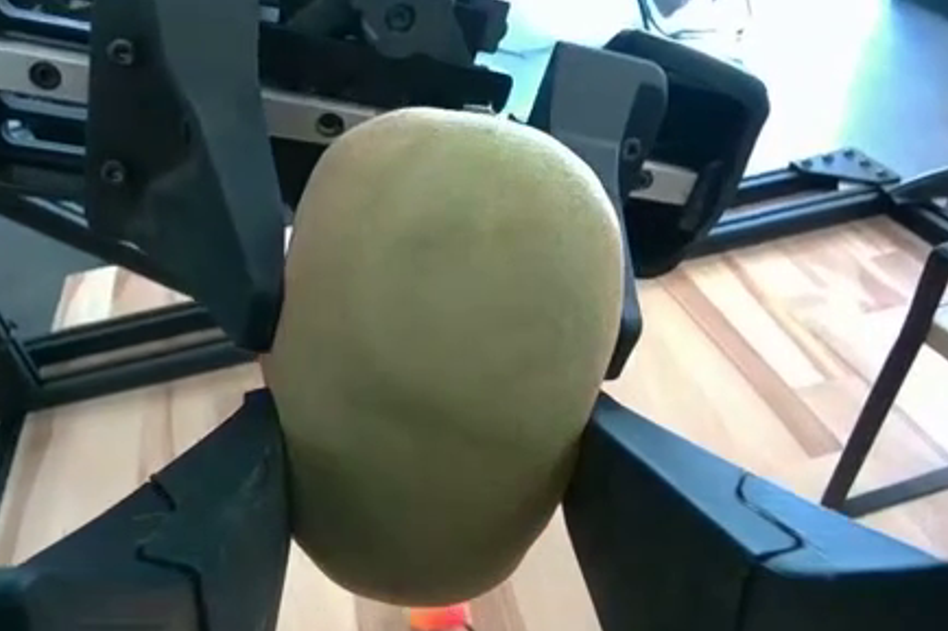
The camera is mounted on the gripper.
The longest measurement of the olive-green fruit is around 6.5 cm.
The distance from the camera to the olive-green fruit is 8.5 cm.
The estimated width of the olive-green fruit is 4.1 cm.
